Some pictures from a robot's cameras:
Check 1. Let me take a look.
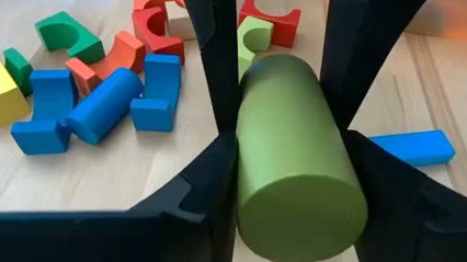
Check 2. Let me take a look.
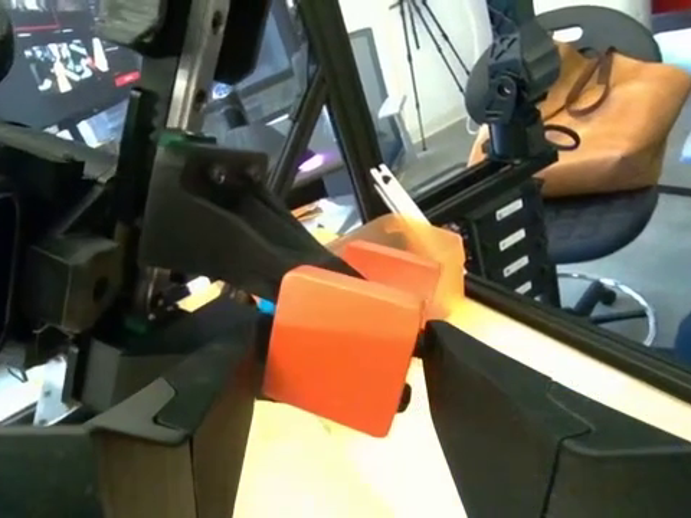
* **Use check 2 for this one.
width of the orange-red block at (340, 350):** 3.0 cm.
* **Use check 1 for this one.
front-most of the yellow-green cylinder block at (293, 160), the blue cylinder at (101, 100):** The yellow-green cylinder block.
